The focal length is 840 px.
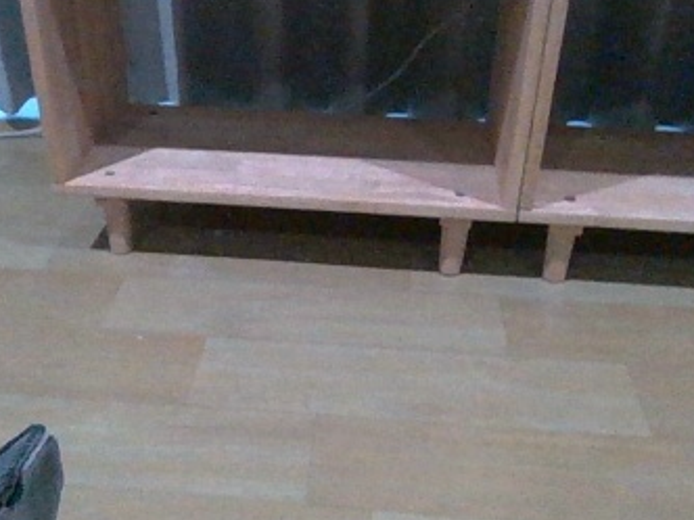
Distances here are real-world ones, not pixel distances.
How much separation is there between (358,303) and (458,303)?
12.7 centimetres

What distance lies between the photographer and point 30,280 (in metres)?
1.070

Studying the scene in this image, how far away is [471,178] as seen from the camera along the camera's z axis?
117.3cm

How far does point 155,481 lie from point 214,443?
0.072 metres

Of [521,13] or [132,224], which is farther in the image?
[132,224]

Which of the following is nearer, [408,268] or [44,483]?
[44,483]

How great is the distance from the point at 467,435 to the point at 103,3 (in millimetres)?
751

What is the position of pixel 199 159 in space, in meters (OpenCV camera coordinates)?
(-0.211, -0.143, 1.193)

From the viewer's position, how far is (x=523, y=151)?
1.052m

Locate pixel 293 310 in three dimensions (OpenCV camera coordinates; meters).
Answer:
(-0.067, 0.063, 1.038)

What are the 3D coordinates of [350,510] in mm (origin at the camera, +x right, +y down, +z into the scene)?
(3, 233, 766)

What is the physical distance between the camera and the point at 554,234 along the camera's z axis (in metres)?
1.104

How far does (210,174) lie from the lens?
45.50 inches

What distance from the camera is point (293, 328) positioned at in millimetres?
1004

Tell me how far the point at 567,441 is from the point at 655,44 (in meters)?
0.689

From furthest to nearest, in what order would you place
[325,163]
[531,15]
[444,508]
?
[325,163], [531,15], [444,508]

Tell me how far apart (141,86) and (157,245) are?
338 mm

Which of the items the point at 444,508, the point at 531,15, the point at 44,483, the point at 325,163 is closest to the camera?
the point at 44,483

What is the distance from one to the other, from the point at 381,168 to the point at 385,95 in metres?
0.208

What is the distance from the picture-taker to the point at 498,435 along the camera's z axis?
86.4cm

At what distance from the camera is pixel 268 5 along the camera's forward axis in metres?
1.279

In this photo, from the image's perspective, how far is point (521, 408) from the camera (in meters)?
0.900
